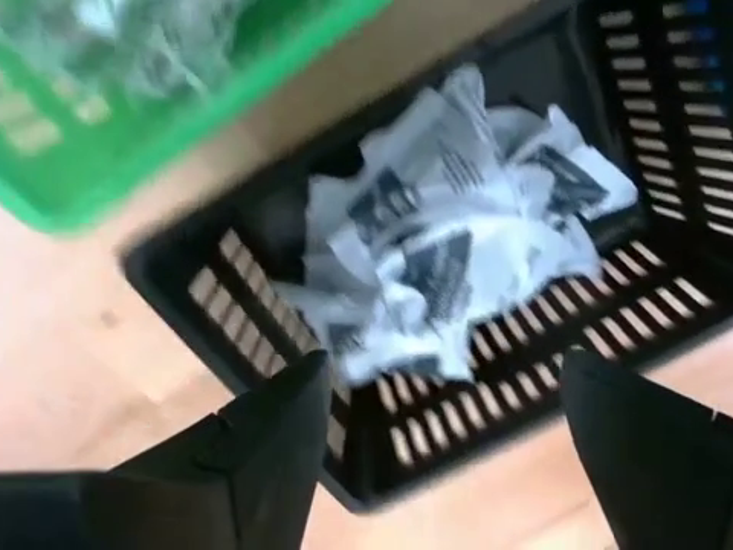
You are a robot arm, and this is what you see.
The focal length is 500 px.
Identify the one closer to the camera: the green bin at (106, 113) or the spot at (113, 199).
It's the spot at (113, 199).
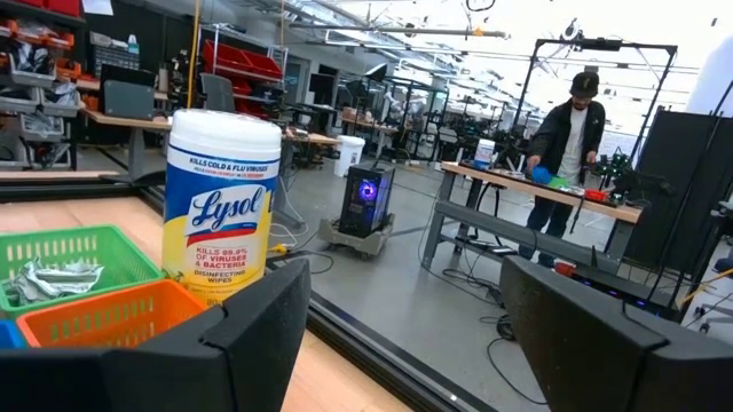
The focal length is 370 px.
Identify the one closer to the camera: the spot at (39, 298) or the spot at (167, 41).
It's the spot at (39, 298).
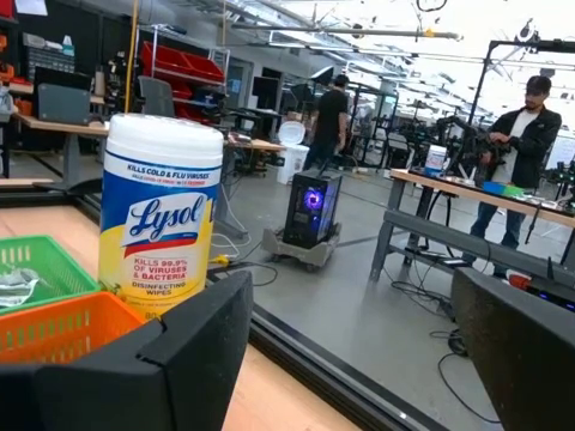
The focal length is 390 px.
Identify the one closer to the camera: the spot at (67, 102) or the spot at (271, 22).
It's the spot at (67, 102).
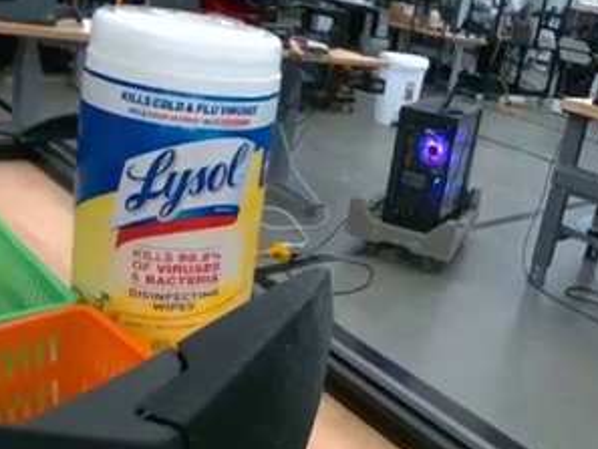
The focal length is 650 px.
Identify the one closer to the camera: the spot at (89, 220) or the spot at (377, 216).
It's the spot at (89, 220).
